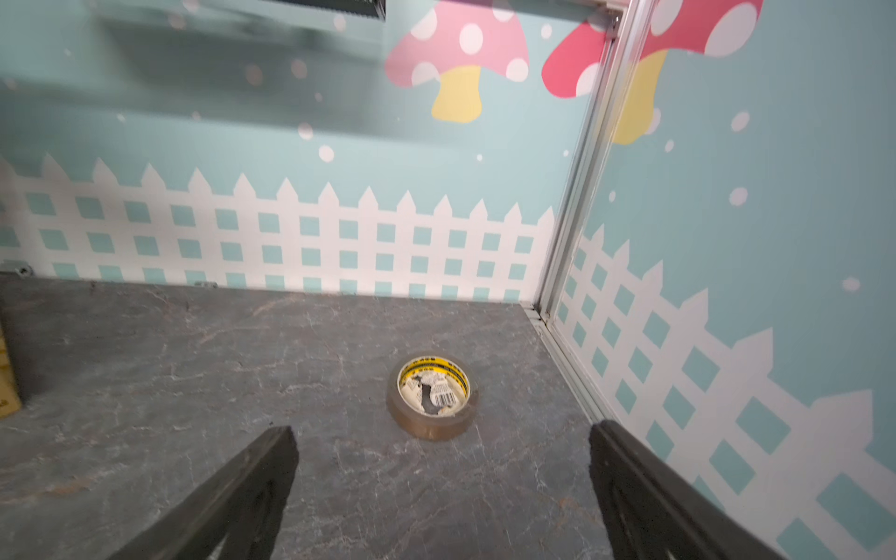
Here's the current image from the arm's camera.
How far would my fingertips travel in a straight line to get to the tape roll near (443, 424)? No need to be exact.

It measures 23 cm.

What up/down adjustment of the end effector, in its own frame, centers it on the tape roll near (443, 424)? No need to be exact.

It's 18 cm down in the gripper's frame.

